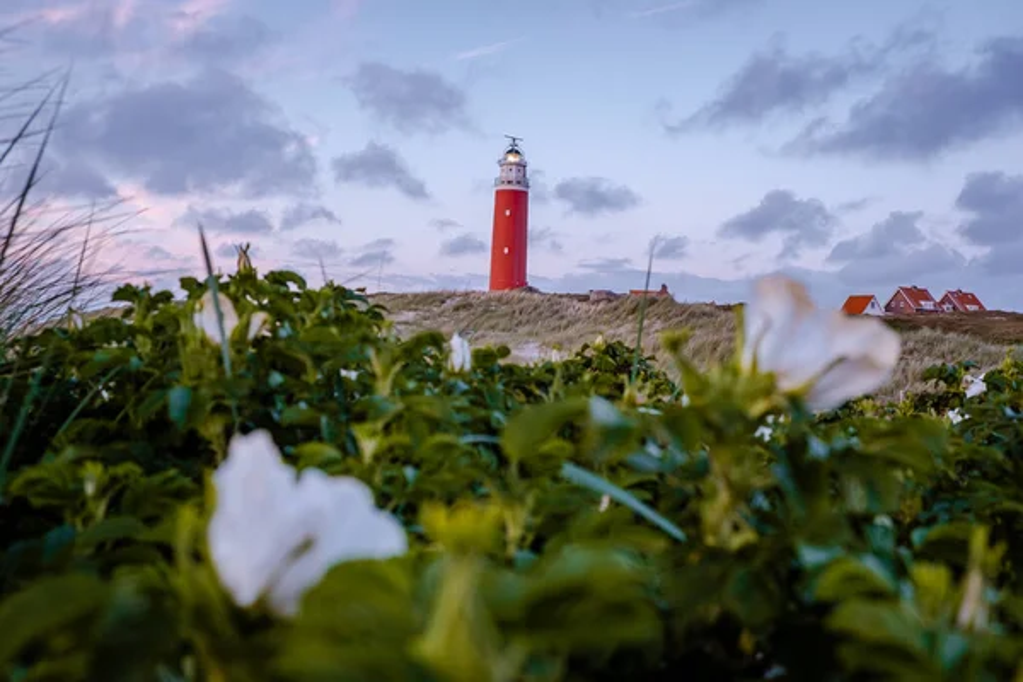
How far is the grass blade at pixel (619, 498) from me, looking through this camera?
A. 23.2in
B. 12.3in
A

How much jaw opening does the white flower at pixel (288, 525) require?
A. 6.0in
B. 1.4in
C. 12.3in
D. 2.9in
D

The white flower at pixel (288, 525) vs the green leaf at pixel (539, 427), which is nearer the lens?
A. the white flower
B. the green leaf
A

